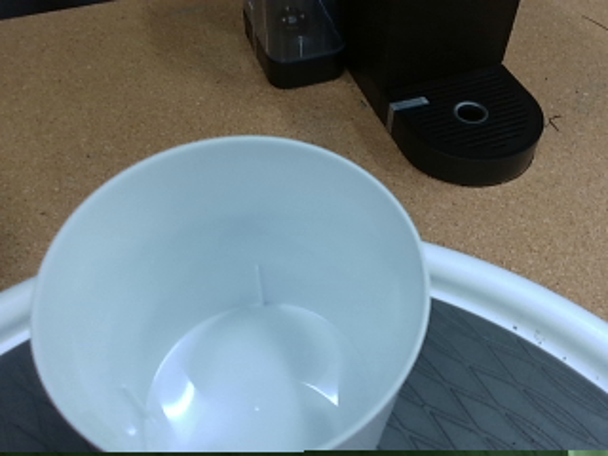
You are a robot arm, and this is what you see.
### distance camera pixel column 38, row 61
Approx. 578 millimeters

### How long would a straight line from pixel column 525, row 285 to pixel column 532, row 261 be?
Approx. 253 millimeters

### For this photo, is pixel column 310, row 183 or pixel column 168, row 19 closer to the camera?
Pixel column 310, row 183

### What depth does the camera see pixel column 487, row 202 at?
Approx. 460 millimeters

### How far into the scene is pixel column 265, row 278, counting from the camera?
Approx. 170 millimeters

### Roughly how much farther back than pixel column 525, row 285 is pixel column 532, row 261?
Approx. 236 millimeters

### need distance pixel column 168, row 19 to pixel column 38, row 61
Approx. 138 millimeters

